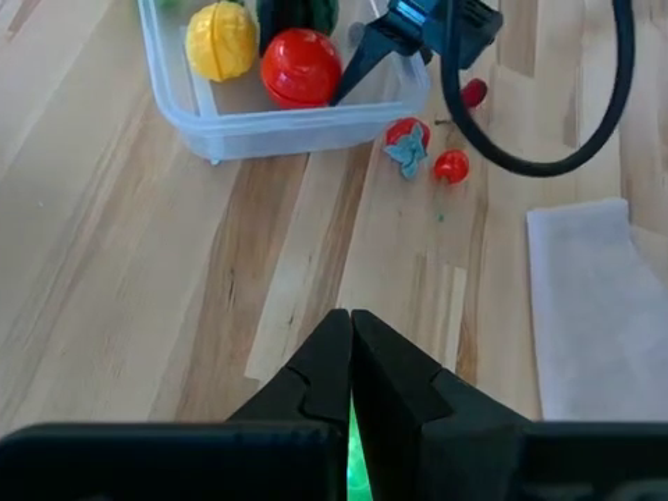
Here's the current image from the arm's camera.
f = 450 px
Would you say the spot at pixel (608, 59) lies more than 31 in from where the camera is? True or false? false
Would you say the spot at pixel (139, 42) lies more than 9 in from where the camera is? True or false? true
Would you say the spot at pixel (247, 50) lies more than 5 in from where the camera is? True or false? true
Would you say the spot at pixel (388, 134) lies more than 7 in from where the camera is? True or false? true
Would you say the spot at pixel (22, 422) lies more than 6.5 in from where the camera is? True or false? true
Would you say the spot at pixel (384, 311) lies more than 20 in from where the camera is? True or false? false
